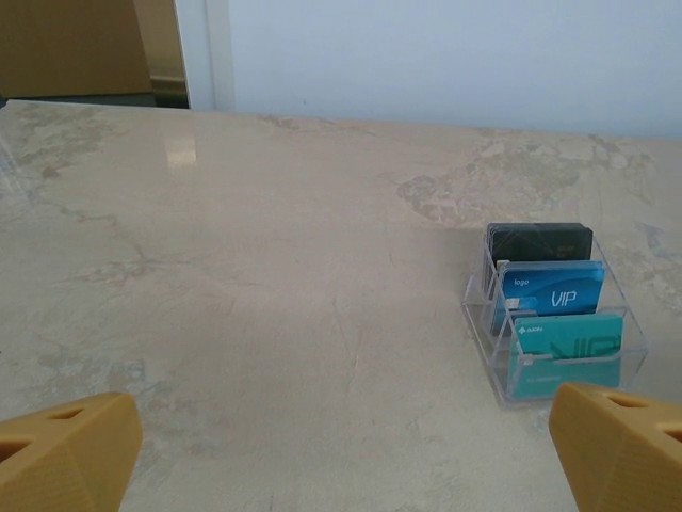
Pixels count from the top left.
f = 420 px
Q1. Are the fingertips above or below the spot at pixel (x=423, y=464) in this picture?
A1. Above

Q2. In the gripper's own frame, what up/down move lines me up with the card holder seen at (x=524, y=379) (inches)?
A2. Down 5.4 in

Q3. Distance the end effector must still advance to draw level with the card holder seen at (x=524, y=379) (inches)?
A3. 6.1 in

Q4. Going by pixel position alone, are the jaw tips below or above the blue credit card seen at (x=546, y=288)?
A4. Below

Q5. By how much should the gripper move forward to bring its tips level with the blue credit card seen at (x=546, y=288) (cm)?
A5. 20.3 cm

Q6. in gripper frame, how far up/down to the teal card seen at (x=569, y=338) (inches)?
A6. Down 4.6 in

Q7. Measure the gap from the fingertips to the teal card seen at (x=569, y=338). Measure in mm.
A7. 270 mm

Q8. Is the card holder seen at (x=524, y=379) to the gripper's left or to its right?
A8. Right

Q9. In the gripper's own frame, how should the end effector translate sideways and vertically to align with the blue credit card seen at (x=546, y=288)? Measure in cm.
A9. Right 15.7 cm and down 9.0 cm

